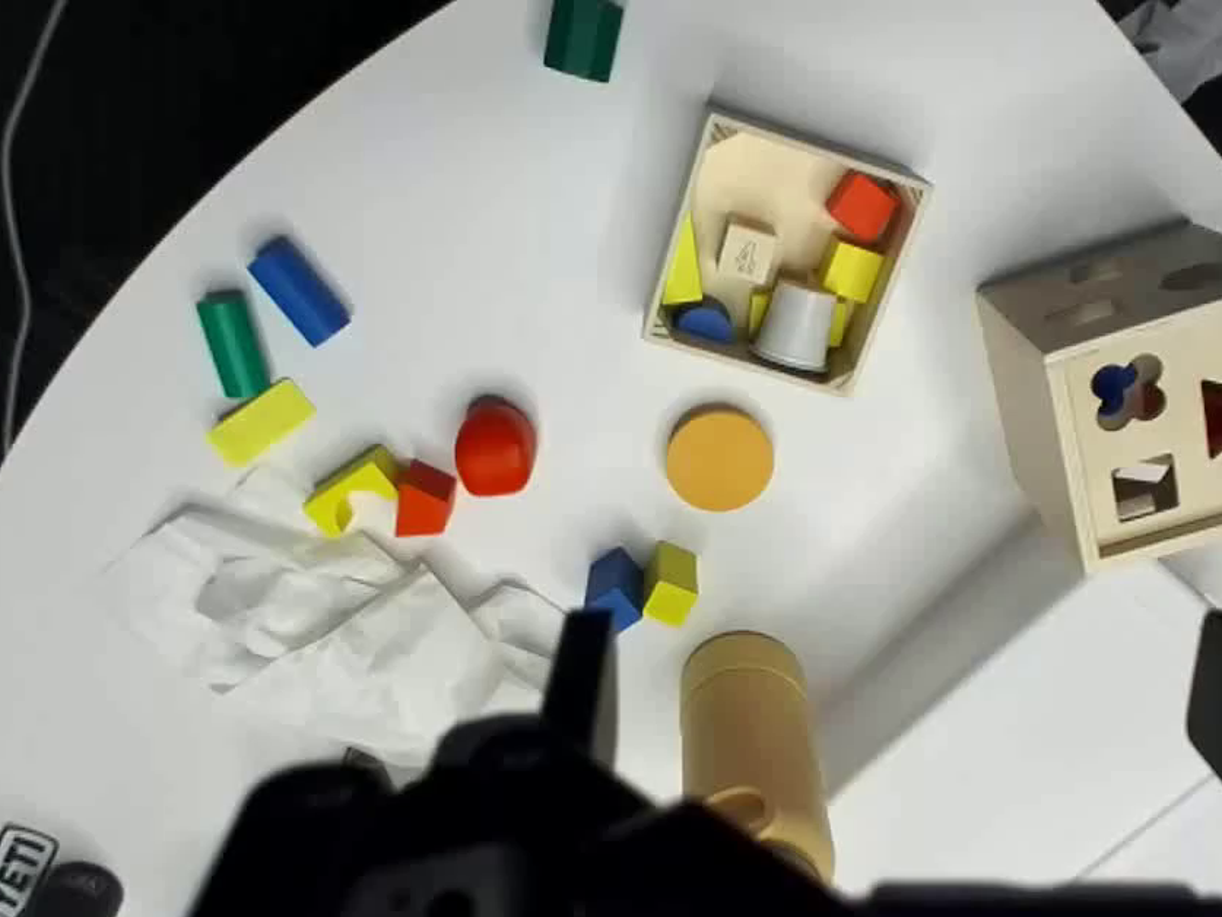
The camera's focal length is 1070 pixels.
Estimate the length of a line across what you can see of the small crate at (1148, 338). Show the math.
Real span ≈ 19.4 cm
Edge pixels: (1129, 237), (1200, 541)
Span in pixels = √((1200 − 1129)² + (541 − 237)²) = 312 px
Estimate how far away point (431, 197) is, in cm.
64.7
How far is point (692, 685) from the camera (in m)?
0.770
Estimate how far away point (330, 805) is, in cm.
10.5
